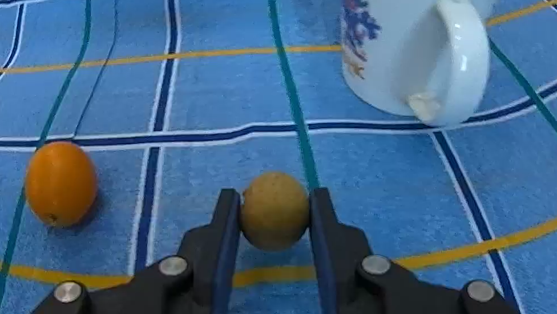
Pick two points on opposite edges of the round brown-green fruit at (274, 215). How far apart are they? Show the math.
True span ≈ 2.7 cm
Edges: (274, 171), (274, 250)
Span in pixels = 250 - 171 = 79 px
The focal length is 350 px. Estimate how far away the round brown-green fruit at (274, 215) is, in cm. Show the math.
Depth = focal length × true span / span in pixels = 350 × 2.7 / 79 = 12.0 cm
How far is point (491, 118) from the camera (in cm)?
18.3
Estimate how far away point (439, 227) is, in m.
0.14
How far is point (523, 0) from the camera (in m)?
0.22
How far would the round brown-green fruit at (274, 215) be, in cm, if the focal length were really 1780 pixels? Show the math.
Depth = focal length × true span / span in pixels = 1780 × 2.7 / 79 = 60.8 cm
